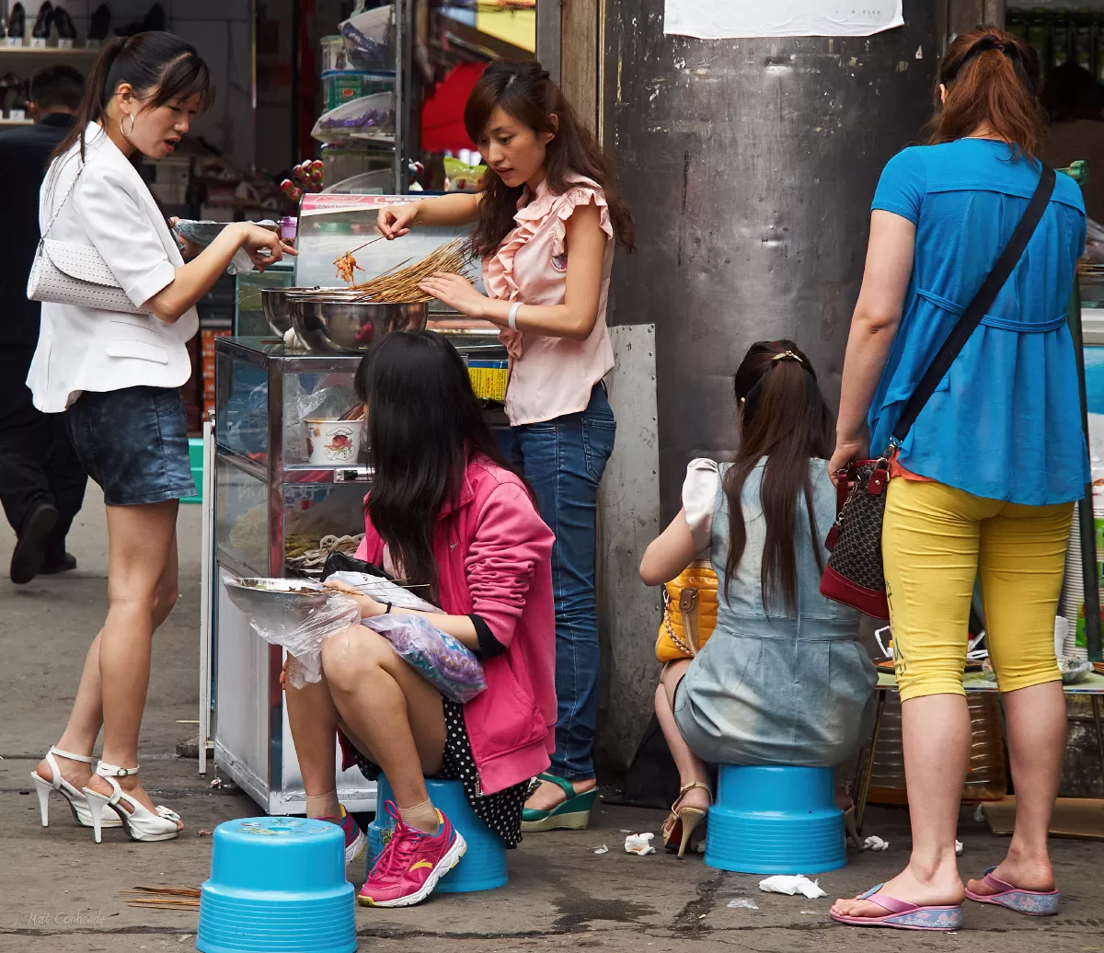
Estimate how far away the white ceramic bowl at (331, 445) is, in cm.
786.7
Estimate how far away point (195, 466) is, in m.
18.109
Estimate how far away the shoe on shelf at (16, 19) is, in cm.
1831.2
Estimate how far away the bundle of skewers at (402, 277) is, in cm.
849.2
